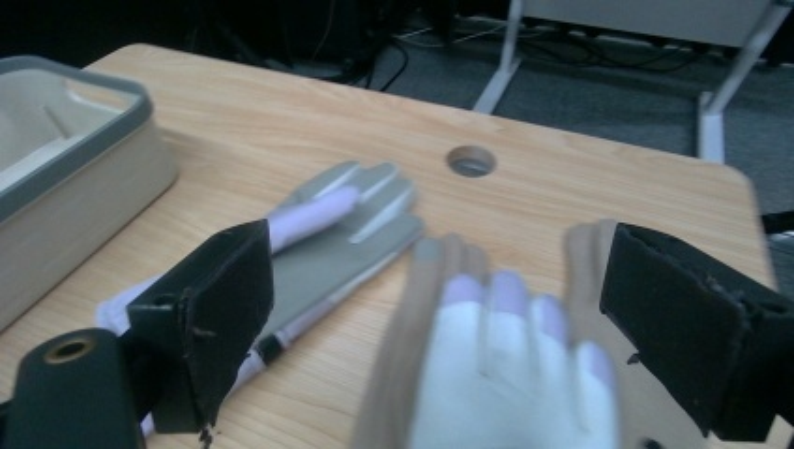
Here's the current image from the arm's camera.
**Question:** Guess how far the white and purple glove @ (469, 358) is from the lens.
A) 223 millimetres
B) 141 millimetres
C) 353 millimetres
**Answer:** A

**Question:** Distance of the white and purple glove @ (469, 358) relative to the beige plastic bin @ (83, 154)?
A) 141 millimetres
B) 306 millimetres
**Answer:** B

